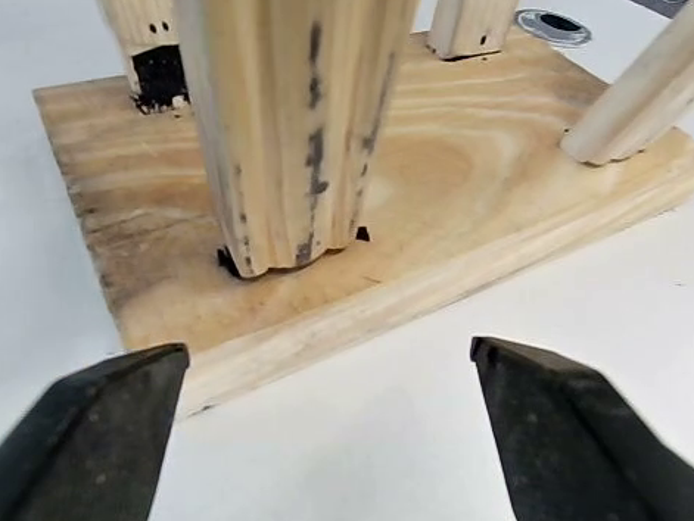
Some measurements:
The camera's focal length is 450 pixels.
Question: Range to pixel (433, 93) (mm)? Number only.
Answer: 234

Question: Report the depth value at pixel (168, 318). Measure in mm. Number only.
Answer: 127

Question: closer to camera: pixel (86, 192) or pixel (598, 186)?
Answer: pixel (86, 192)

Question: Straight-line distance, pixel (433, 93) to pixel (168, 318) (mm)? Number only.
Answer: 174

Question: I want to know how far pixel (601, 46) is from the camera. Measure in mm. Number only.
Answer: 361

